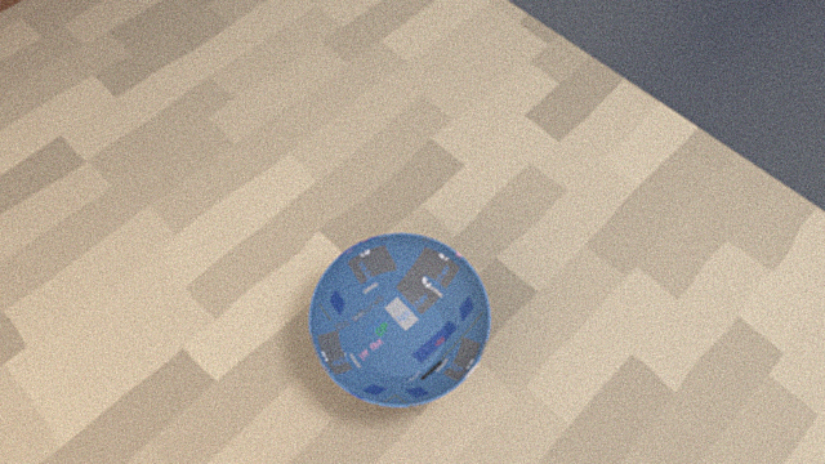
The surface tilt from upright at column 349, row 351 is 45°.
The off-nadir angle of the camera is 27°.
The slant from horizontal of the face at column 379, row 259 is 56°.
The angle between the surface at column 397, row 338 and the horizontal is 0°.
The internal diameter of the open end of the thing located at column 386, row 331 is 5 in.
